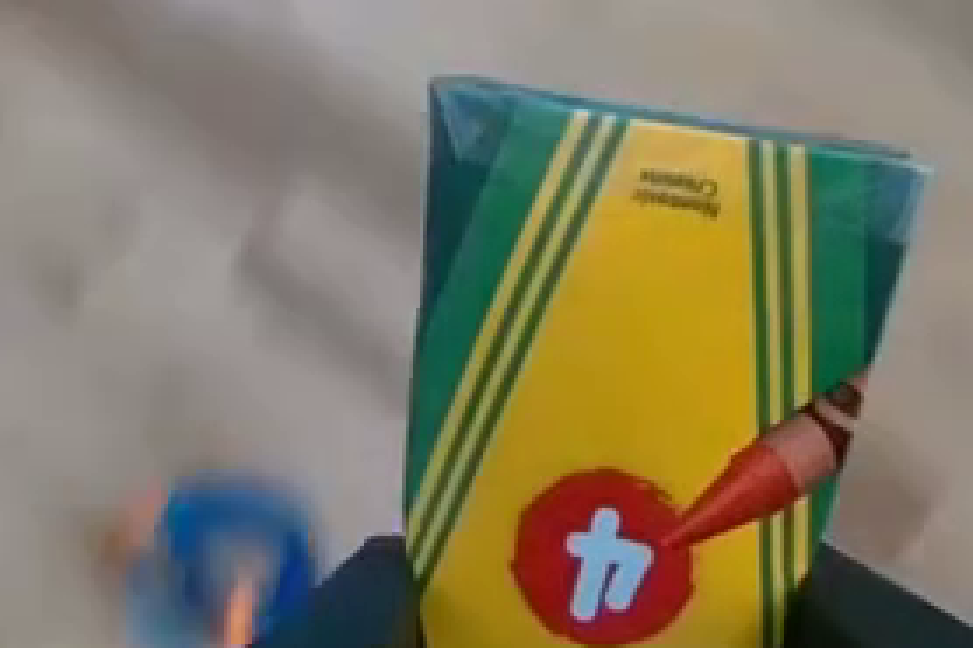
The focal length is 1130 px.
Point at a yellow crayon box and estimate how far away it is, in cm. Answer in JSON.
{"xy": [659, 250], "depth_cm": 8.4}
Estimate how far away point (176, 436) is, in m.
0.384
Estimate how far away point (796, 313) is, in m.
0.084
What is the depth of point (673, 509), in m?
0.087
